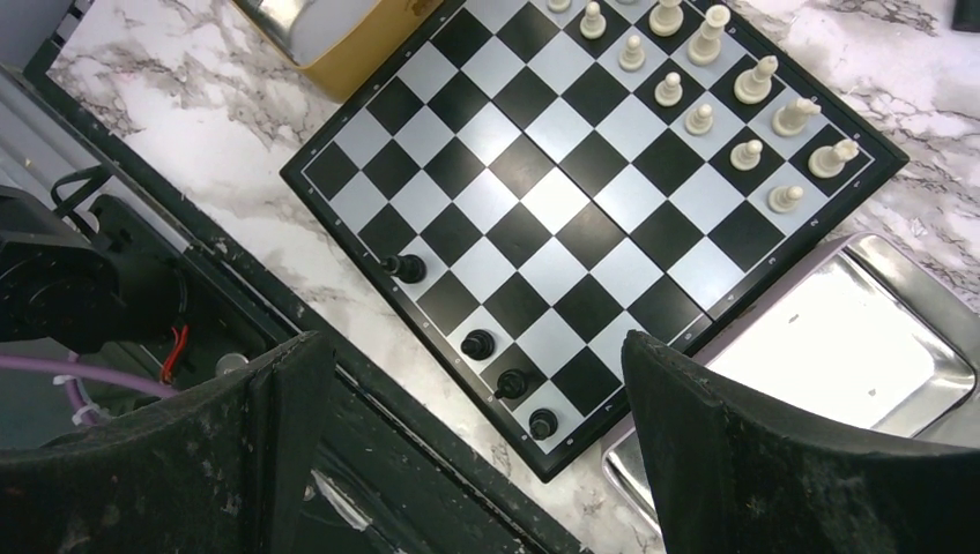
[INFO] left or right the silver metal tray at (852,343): right
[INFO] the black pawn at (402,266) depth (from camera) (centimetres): 30
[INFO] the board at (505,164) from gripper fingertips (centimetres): 20
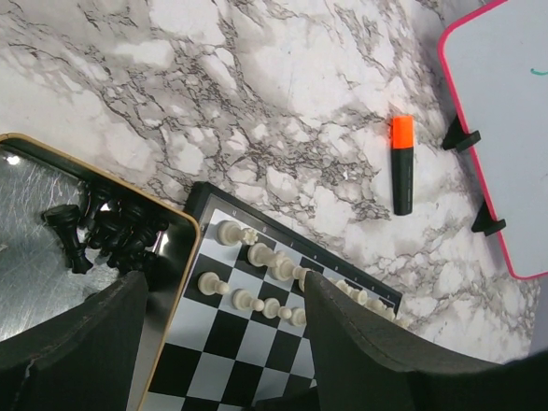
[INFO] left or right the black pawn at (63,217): left
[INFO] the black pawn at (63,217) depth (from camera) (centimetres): 22
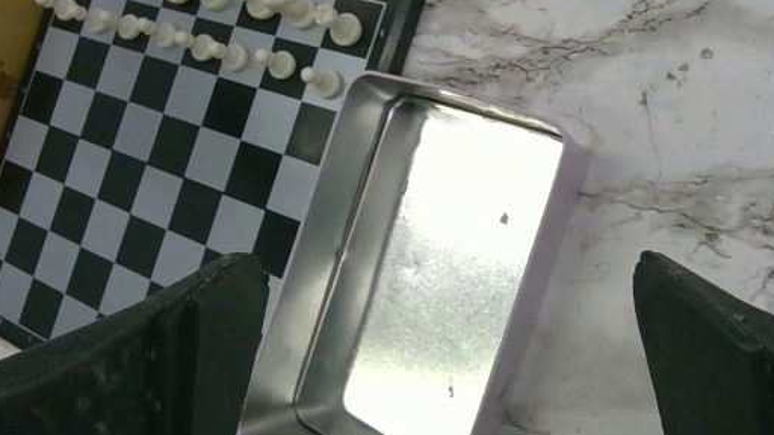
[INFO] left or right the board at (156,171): left
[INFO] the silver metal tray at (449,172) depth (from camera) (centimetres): 34
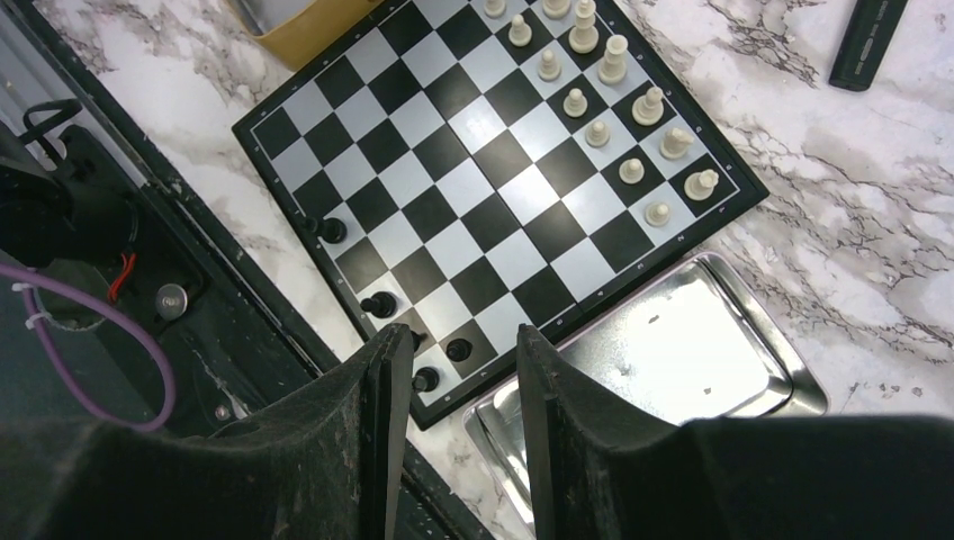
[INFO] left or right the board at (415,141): left
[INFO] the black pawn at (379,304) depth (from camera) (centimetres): 34
